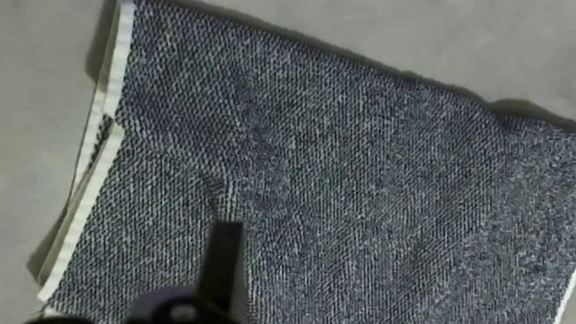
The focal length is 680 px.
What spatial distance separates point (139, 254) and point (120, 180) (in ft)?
0.173

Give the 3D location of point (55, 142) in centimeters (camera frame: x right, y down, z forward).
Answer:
(-14.0, -1.2, 41.4)

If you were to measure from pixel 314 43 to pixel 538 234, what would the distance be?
9.55 inches

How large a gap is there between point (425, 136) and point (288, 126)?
3.96 inches

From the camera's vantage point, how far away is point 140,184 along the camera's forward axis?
42.0cm

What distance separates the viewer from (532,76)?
0.500m

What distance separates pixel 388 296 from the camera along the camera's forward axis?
0.506 meters

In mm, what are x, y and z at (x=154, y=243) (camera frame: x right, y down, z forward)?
(-85, 52, 436)

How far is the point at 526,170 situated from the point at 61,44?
0.332 m

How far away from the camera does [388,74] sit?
0.453 meters

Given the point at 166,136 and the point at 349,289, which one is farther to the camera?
the point at 349,289

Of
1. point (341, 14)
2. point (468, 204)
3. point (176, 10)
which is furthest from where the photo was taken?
point (468, 204)

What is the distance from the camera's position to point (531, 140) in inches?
19.20

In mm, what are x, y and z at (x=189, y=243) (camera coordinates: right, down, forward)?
(-64, 53, 444)

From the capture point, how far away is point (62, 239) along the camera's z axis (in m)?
0.420

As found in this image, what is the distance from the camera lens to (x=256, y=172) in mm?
426

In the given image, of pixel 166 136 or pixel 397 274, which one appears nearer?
pixel 166 136

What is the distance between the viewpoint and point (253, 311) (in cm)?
46.0

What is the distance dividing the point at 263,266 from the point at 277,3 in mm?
171

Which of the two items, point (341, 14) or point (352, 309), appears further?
point (352, 309)

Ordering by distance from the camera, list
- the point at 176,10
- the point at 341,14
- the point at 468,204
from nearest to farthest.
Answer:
the point at 176,10, the point at 341,14, the point at 468,204

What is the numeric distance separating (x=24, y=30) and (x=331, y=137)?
19.6 cm

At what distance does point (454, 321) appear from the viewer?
0.535m
